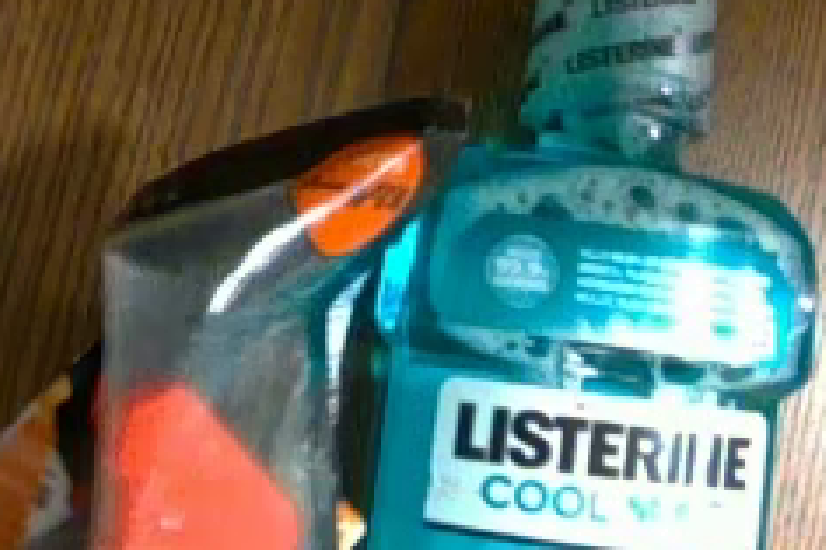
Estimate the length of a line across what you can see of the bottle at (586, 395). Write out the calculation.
True span ≈ 6.7 cm
Opposite edges: (383, 377), (773, 412)
Span in the image = √((773 - 383)² + (412 - 377)²) = 392 px
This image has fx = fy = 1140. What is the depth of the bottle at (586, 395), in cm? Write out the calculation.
Distance = focal length · true span / span in the image = 1140 · 6.7 / 392 = 19.5 cm
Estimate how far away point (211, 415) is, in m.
0.146
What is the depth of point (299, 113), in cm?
22.4
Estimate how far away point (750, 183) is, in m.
0.230
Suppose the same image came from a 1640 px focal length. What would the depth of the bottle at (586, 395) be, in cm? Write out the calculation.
Distance = focal length · true span / span in the image = 1640 · 6.7 / 392 = 28.0 cm
